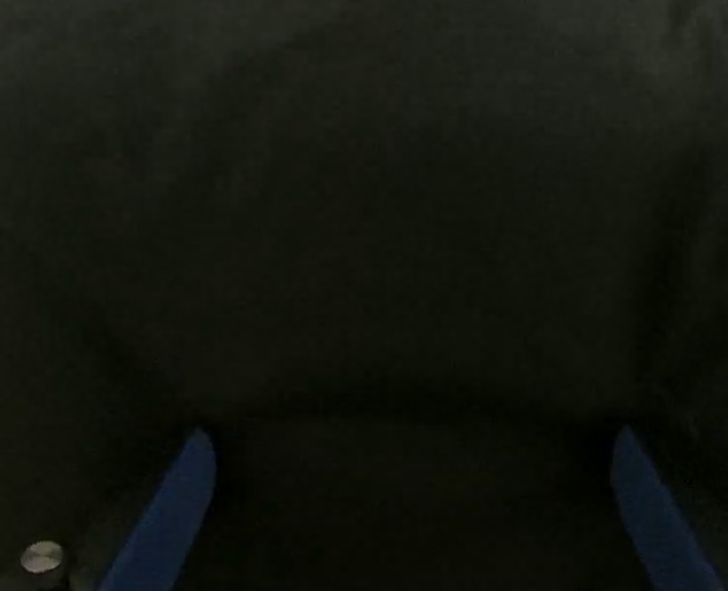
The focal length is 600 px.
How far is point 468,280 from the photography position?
0.368ft

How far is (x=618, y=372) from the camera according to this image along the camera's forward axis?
0.360 ft

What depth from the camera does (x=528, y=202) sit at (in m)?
0.111

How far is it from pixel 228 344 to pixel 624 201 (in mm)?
83

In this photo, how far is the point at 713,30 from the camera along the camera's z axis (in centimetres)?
11.3

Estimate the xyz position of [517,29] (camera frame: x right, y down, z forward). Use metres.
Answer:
(0.032, -0.056, 0.114)

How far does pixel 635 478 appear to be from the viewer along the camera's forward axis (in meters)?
0.094

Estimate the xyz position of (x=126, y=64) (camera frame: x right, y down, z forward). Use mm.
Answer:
(-54, -51, 120)

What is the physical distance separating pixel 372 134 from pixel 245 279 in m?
0.038

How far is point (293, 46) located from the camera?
117 millimetres

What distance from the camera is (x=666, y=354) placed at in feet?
0.355

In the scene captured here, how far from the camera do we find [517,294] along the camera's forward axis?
0.111 m

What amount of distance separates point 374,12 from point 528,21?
0.033 m

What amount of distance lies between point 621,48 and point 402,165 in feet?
0.180

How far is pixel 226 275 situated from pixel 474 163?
53mm

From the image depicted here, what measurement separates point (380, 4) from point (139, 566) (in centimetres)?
11.4

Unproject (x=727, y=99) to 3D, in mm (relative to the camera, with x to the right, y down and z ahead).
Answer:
(80, -44, 109)

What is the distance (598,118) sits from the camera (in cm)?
11.0
